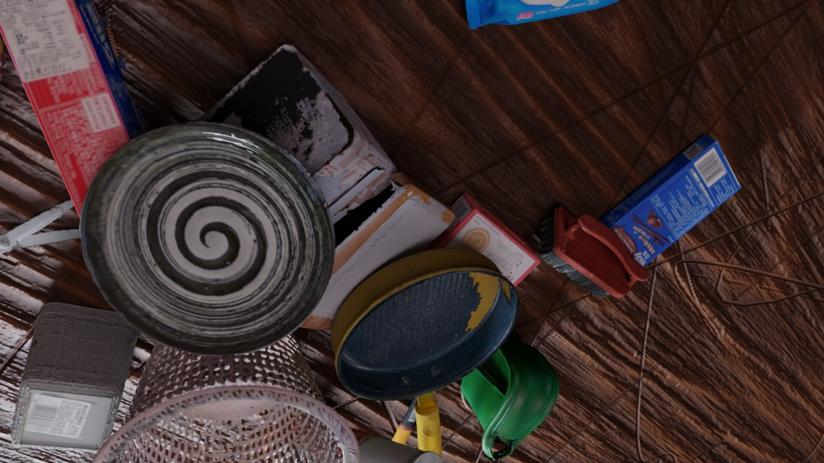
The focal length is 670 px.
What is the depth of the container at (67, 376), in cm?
63.2
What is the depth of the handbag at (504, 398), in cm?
80.1
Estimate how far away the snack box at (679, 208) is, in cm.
79.6
